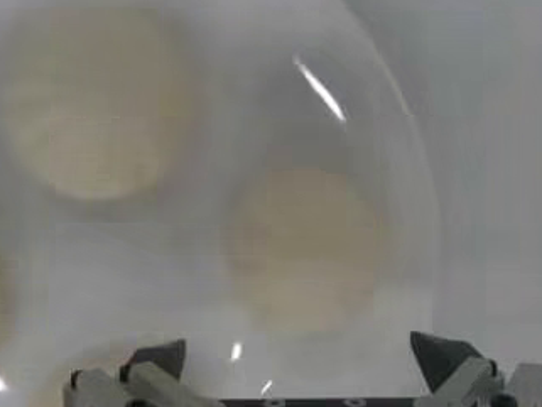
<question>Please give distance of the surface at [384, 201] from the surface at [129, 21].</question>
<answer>About 14.6 cm</answer>
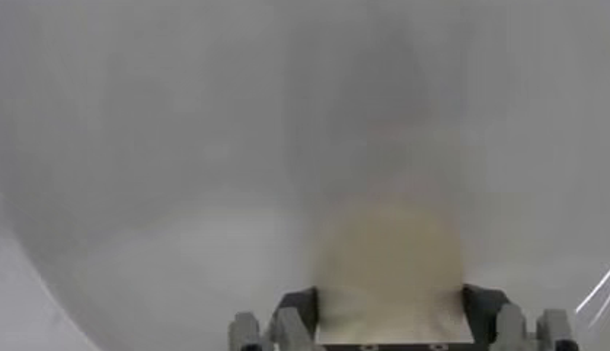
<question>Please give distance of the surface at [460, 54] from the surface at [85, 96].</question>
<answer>About 17.0 cm</answer>
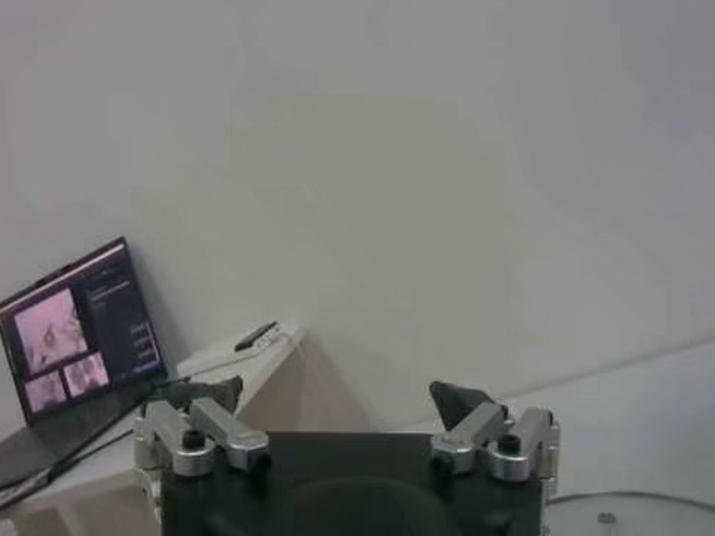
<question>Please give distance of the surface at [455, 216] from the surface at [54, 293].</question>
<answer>About 71.9 cm</answer>
